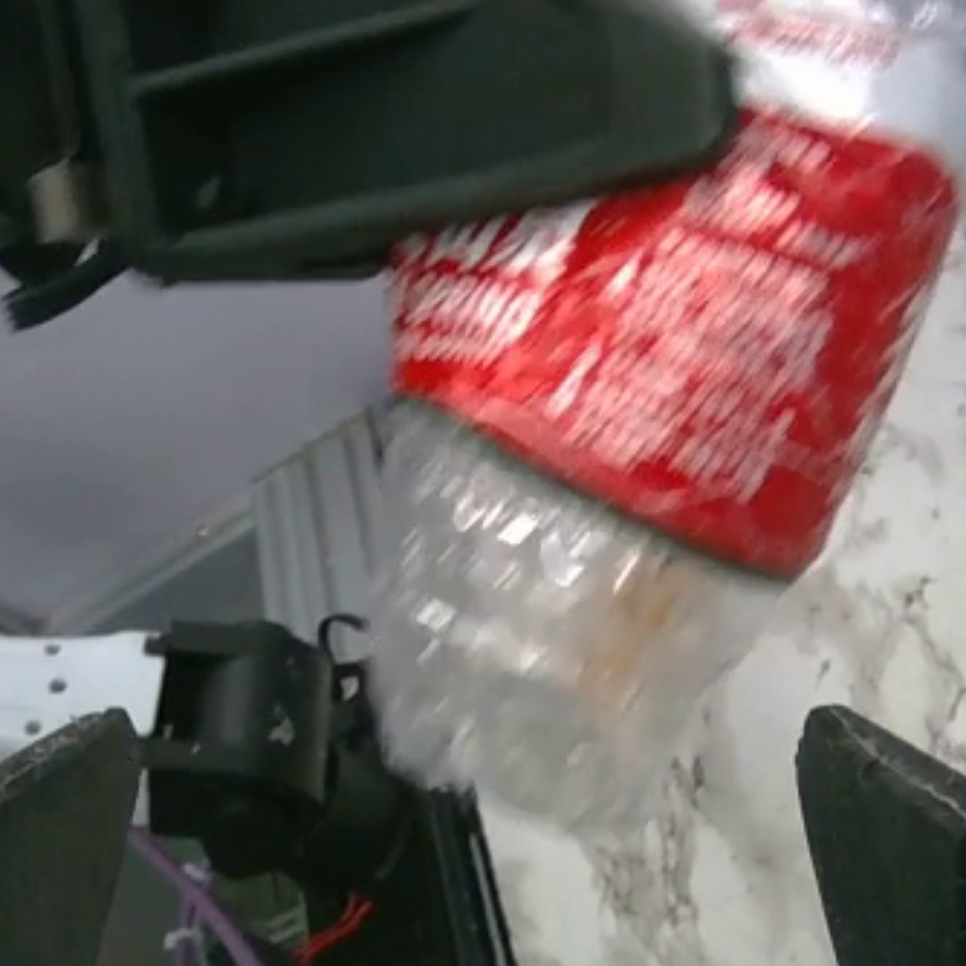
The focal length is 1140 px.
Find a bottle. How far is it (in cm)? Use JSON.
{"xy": [649, 374], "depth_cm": 13.1}
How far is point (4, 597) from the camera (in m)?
0.770
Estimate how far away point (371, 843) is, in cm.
50.1
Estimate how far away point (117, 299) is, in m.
0.628
